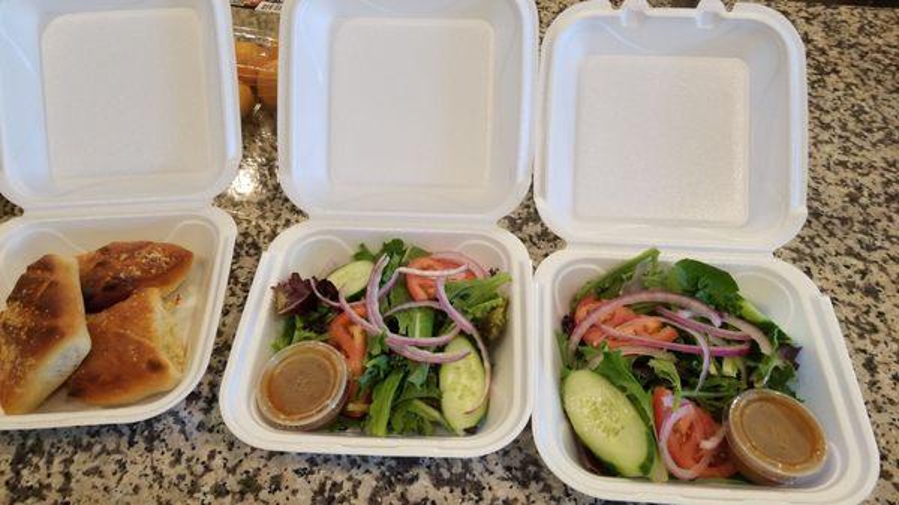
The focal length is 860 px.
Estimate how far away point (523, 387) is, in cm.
53.9
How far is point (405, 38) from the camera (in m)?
0.658
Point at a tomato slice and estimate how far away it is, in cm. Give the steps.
Pixel: (621, 324)
Opposite edges: (574, 315), (676, 334)
Apparent size = sqrt((676 - 574)^2 + (334 - 315)^2) = 104 px
Real size ≈ 7.1 cm
Depth = focal length * real size / apparent size = 860 * 7.1 / 104 = 58.7 cm
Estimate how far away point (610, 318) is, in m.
0.596
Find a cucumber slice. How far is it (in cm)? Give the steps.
Pixel: (607, 423)
Opposite edges: (570, 373), (648, 472)
Apparent size = sqrt((648 - 570)^2 + (472 - 373)^2) = 126 px
Real size ≈ 7.9 cm
Depth = focal length * real size / apparent size = 860 * 7.9 / 126 = 53.9 cm
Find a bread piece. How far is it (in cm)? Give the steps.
Pixel: (131, 271)
Opposite edges: (81, 282), (192, 256)
Apparent size = sqrt((192 - 81)^2 + (282 - 256)^2) = 114 px
Real size ≈ 8.3 cm
Depth = focal length * real size / apparent size = 860 * 8.3 / 114 = 62.6 cm
